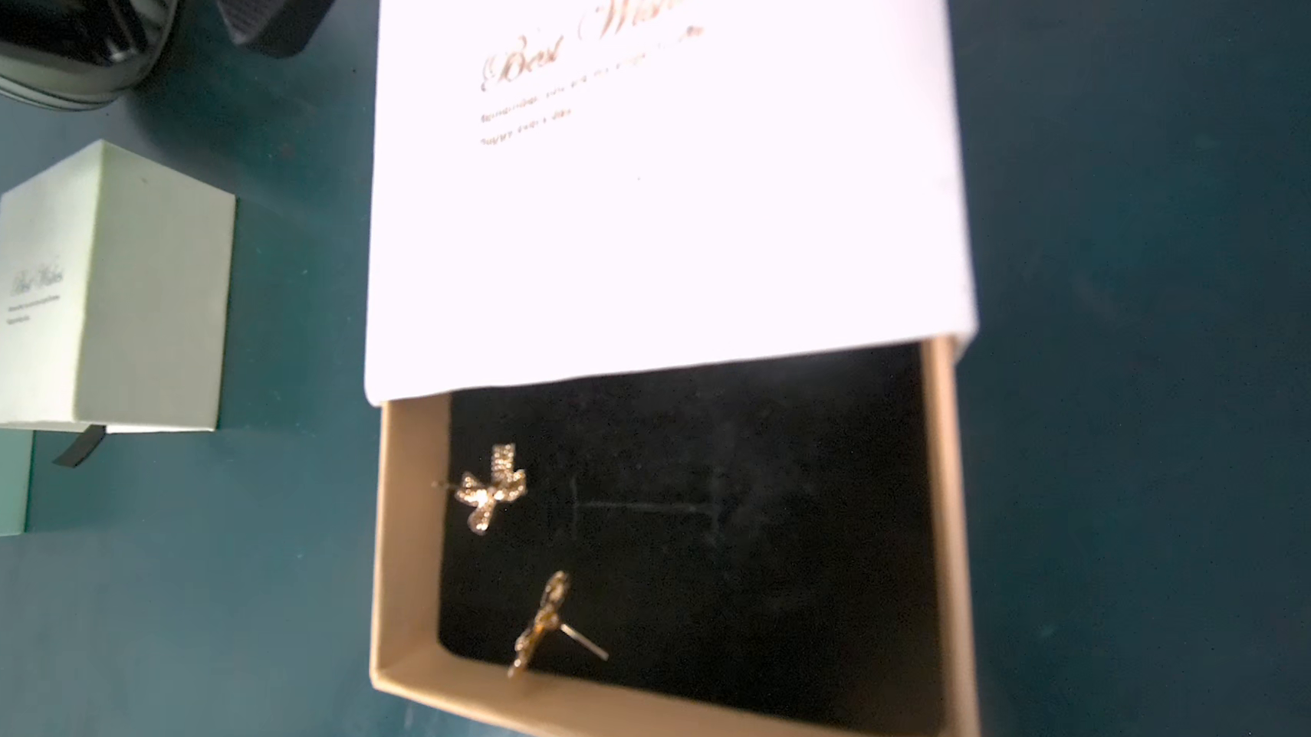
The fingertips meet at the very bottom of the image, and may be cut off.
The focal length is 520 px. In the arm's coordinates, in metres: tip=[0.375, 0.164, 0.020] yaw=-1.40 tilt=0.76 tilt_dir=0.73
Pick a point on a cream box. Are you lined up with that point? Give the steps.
Cream box: at (105, 287)
Where the gripper would land if lowered vertically: (631, 721)
Error right in the picture ≈ -0.161 m
Error up in the picture ≈ 0.097 m
Picture right, in the arm's axes = (cos(yaw), sin(yaw)) = (cos(-1.40), sin(-1.40)) = (0.170, -0.985)
Picture up, in the arm's axes = (-sin(yaw), cos(yaw)) = (0.985, 0.170)
Move = error right × picture right + error up × picture up = -0.161 × (0.170, -0.985) + 0.097 × (0.985, 0.170) = (0.068, 0.175) m
New position = tip + move = (0.375, 0.164) + (0.068, 0.175) = (0.443, 0.339) m
Length of the move = √(0.068² + 0.175²) = 0.188 m
Lined up (within 0.02 m)? 0.188 ≥ 0.02, so no
